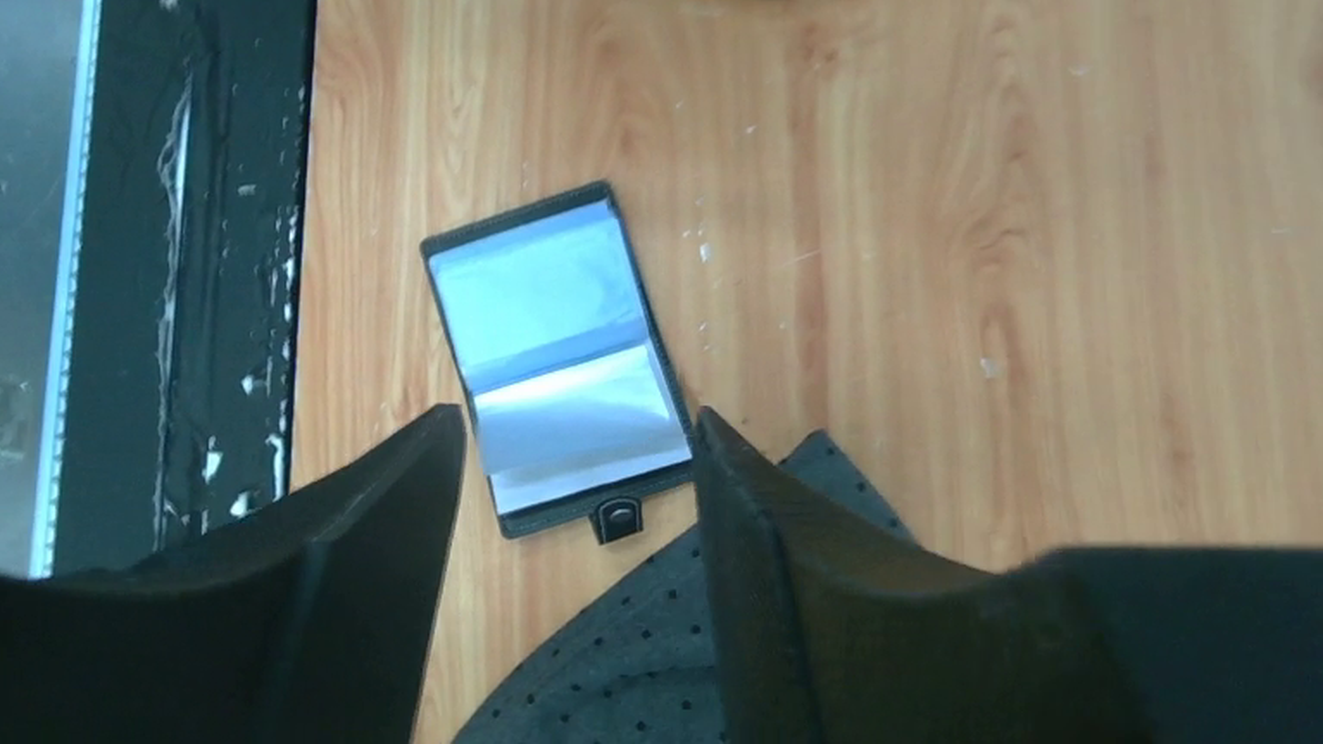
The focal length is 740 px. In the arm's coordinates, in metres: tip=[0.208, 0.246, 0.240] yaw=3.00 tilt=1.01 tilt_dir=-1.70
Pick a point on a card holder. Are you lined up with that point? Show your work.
Card holder: pixel (573, 397)
Where the gripper would land, going straight down: (598, 428)
Gap right in the image ≈ -0.012 m
Gap up in the image ≈ 0.014 m
Image right, in the arm's axes = (cos(yaw), sin(yaw)) = (cos(3.00), sin(3.00)) = (-0.990, 0.141)
Image up, in the arm's axes = (-sin(yaw), cos(yaw)) = (-0.141, -0.990)
Move = gap right · image right + gap up · image up = -0.012 · (-0.990, 0.141) + 0.014 · (-0.141, -0.990) = (0.010, -0.016) m
Target = tip + move = (0.208, 0.246) + (0.010, -0.016) = (0.218, 0.230) m
Length of the move = √(0.010² + (-0.016)²) = 0.019 m
Lined up (within 0.02 m)? 0.019 < 0.02, so yes
